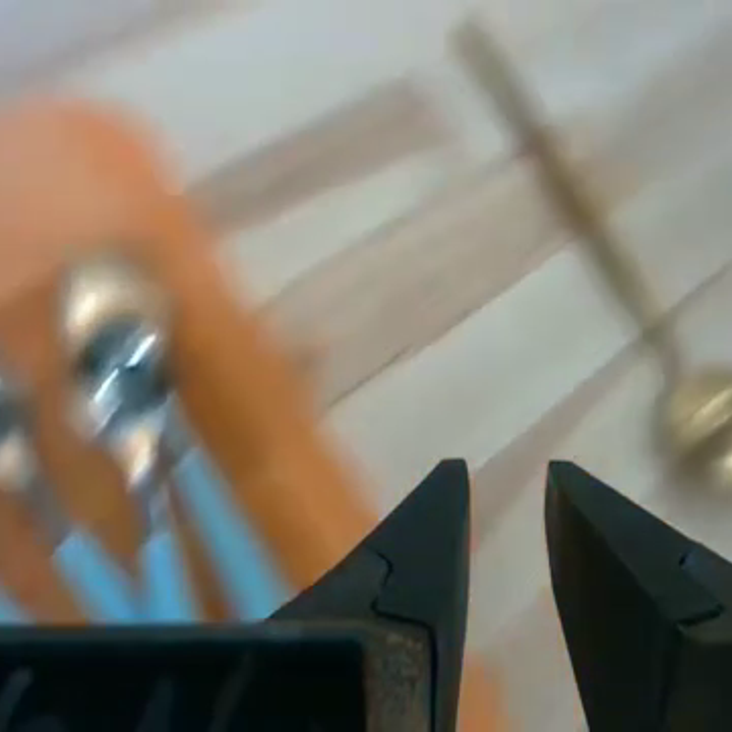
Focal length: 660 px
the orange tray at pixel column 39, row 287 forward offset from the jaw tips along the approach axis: 91 mm
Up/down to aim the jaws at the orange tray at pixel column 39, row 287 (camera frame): Up
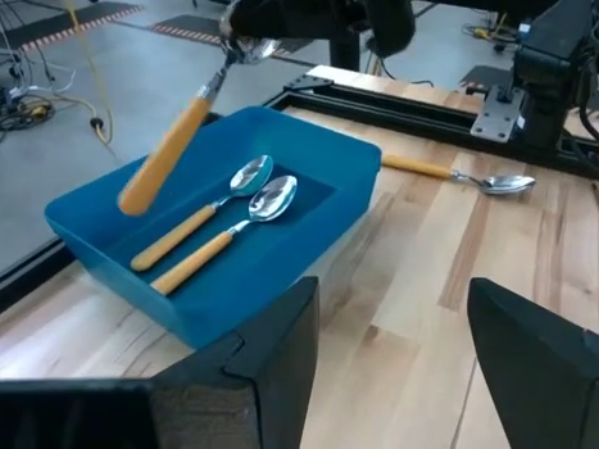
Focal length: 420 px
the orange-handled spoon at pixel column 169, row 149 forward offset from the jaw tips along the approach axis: 189 mm
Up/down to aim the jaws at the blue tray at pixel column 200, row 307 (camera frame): Down
